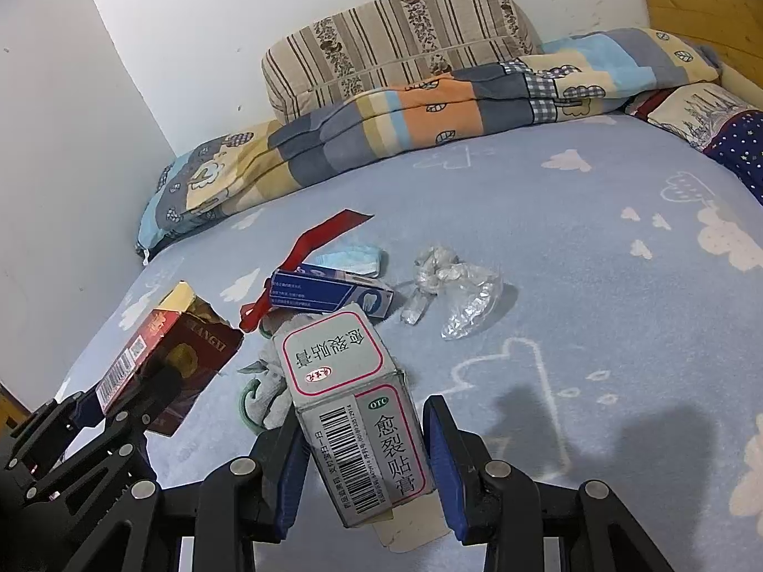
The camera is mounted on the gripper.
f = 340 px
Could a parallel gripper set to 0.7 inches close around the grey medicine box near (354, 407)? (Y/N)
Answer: N
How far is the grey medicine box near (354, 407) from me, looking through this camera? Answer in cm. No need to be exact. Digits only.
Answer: 10
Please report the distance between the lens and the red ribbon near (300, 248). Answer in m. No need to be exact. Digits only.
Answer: 0.28
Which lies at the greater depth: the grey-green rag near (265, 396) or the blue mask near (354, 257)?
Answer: blue mask
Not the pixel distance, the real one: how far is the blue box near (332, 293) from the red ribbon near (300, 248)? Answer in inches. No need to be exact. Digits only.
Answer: 2
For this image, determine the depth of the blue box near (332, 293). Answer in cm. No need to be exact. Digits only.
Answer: 30
